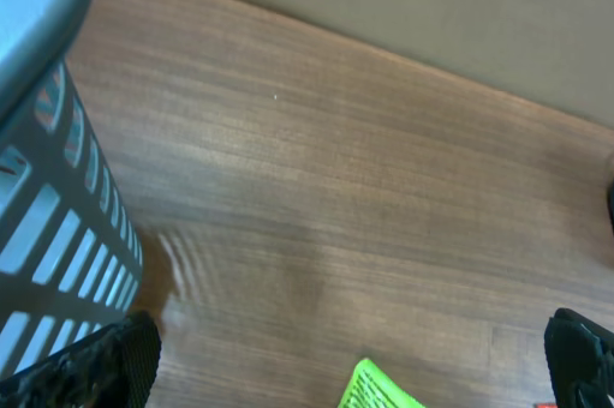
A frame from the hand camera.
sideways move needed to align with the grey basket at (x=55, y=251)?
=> Left 11.7 centimetres.
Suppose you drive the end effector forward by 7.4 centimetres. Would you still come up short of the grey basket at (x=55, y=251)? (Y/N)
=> N.
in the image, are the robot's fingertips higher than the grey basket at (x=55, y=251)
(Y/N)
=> N.
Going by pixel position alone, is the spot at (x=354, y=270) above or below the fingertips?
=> Above.
